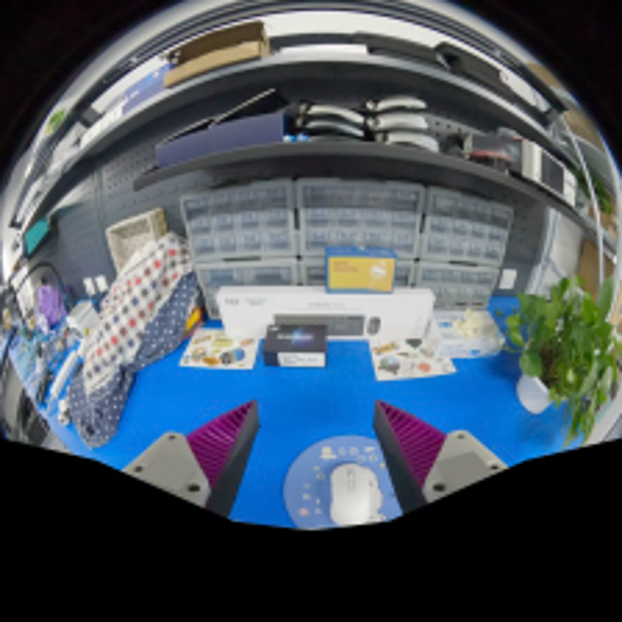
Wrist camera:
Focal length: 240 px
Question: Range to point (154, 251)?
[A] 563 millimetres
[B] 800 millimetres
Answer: A

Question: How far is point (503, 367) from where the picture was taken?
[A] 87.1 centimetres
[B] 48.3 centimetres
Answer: B

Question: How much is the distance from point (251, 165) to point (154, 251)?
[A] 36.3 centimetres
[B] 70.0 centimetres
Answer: A

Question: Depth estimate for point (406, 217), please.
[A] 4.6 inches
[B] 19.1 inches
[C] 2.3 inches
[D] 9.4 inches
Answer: B

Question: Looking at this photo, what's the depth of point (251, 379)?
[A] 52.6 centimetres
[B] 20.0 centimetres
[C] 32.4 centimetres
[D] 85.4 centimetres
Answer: A

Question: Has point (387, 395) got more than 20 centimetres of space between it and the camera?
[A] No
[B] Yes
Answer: B

